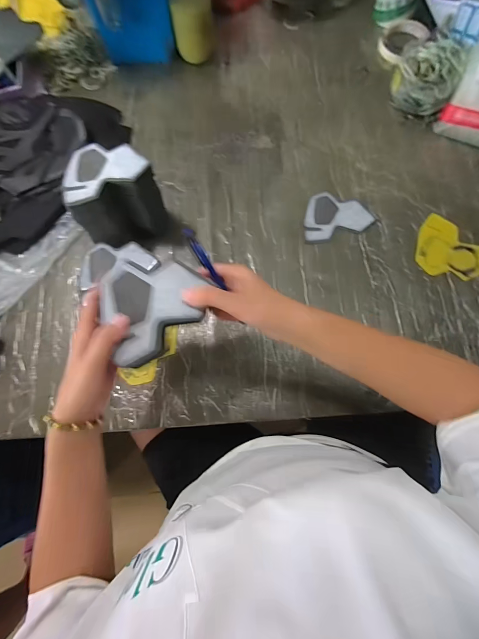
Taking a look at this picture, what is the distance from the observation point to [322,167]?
1.867 ft

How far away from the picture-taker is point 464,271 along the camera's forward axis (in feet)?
1.66

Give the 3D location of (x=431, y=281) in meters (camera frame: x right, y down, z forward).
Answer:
(0.314, -0.061, 0.505)

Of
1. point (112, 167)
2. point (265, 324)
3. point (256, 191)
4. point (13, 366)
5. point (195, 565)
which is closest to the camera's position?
point (195, 565)

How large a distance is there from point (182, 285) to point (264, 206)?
312 mm

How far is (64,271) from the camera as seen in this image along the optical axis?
0.53 metres

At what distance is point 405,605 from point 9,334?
0.59 meters

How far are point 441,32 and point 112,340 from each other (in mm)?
762

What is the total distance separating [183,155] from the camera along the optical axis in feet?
1.95

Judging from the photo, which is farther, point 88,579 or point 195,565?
point 88,579

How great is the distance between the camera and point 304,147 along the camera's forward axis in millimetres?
582

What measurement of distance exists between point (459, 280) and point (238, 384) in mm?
395

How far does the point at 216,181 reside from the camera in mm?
575

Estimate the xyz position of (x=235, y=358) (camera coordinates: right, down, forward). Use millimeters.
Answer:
(-7, 61, 485)

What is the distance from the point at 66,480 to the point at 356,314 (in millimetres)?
446

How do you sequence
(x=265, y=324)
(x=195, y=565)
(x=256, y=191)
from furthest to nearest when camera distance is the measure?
(x=256, y=191)
(x=265, y=324)
(x=195, y=565)

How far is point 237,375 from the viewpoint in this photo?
0.48 metres

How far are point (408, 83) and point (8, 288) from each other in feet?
2.58

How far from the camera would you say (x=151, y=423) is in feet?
1.51

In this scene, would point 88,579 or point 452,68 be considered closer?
point 88,579

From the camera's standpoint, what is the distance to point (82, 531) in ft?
1.07

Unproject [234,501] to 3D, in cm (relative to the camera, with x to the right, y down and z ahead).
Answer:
(-0.5, 16.3, 27.8)

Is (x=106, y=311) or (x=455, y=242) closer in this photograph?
(x=106, y=311)
